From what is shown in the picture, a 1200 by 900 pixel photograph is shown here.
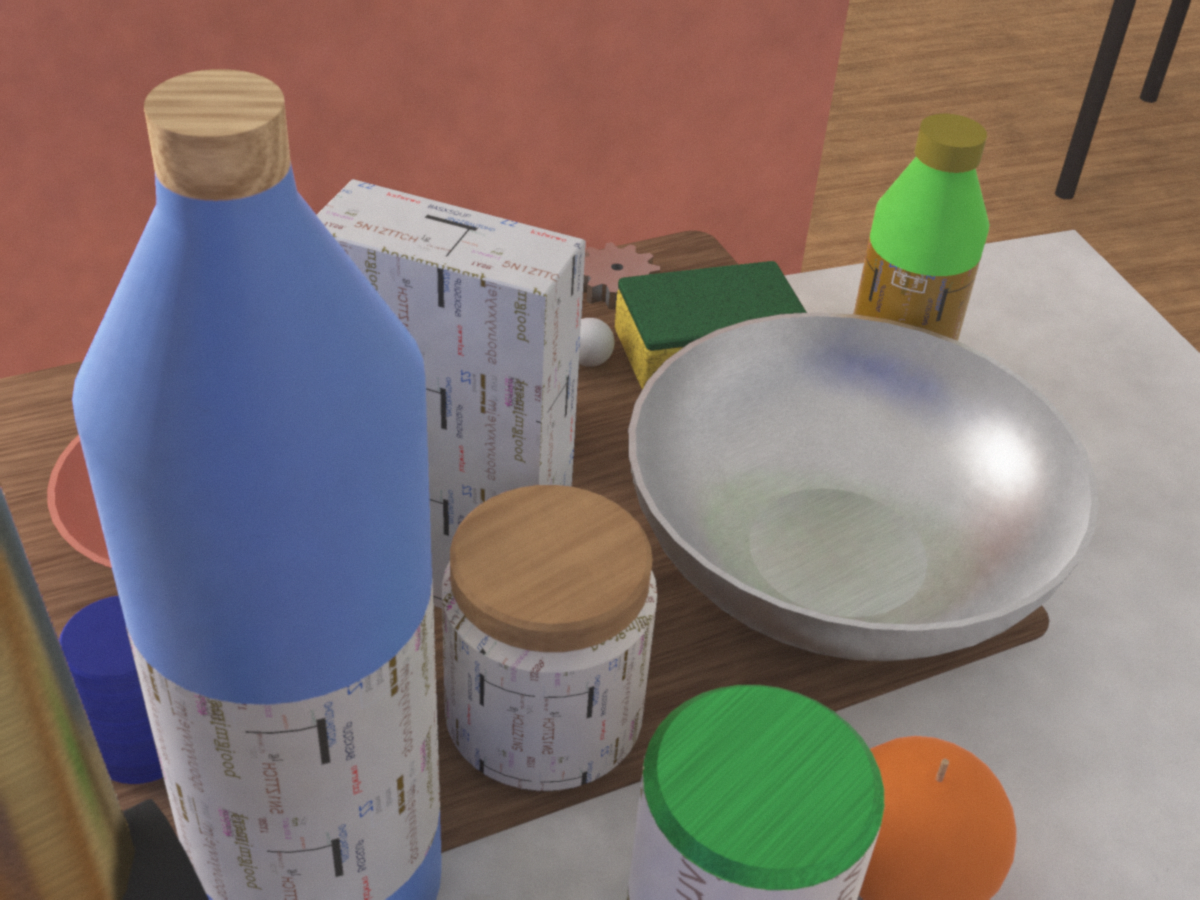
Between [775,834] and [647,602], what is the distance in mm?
123

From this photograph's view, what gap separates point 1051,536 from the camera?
625 mm

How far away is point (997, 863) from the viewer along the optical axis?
0.496 m

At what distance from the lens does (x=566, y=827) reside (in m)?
0.548

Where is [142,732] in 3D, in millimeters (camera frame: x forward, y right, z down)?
(530, -168, 104)

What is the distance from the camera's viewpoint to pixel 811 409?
70.1 cm

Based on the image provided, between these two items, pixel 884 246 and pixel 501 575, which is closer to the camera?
pixel 501 575

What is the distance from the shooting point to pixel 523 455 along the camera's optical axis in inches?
21.49

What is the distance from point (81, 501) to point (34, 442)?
0.067 metres

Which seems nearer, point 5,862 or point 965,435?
point 5,862

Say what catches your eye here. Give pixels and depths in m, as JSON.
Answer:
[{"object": "bowl", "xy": [860, 484], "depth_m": 0.689}, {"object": "gear", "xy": [612, 270], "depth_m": 0.798}]

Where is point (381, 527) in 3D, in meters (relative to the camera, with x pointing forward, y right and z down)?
(0.369, -0.056, 0.020)

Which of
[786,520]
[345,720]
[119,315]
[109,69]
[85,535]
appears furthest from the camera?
[109,69]

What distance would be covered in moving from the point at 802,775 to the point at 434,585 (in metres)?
0.223

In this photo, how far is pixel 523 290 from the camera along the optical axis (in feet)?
1.626

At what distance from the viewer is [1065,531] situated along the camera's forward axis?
2.024 ft

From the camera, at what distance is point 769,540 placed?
66.0 centimetres

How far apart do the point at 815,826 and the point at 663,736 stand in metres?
0.054
